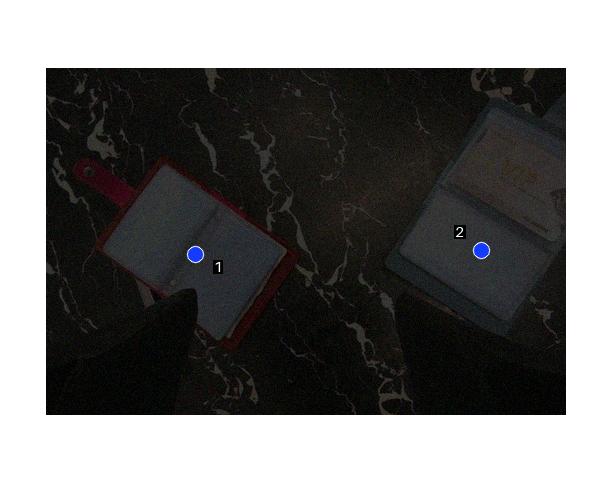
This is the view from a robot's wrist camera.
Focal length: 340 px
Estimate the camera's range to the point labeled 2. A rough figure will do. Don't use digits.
Two hundred forty-nine millimetres
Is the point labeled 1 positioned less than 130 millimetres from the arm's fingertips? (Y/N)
N
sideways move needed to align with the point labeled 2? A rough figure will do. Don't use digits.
One hundred thirty-seven millimetres to the right
